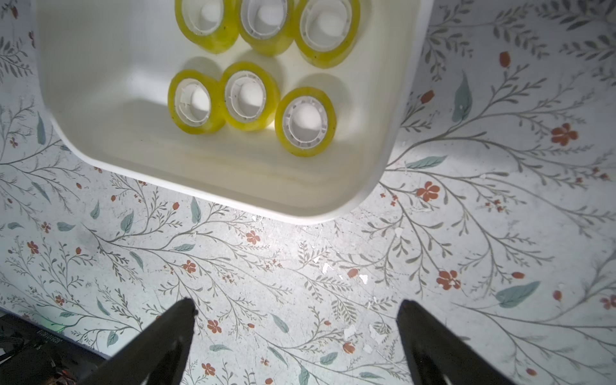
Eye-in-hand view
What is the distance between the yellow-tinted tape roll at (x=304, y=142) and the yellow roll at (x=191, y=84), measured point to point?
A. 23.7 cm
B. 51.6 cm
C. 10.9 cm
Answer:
C.
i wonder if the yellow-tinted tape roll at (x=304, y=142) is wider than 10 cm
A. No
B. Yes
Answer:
A.
